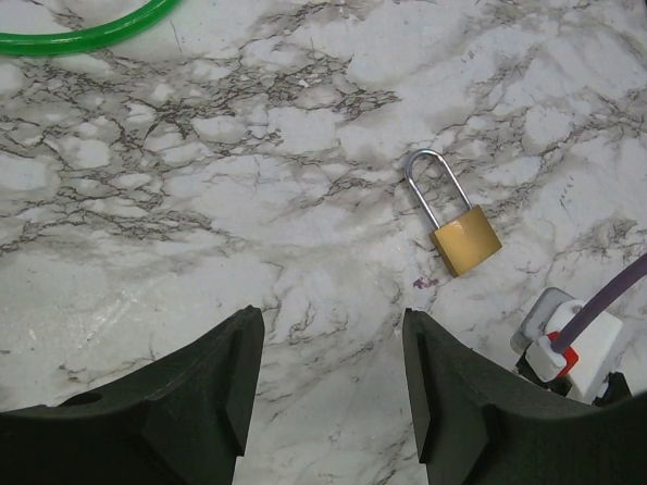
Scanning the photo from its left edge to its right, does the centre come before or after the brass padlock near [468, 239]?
before
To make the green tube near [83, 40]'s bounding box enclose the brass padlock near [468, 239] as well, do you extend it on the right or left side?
right
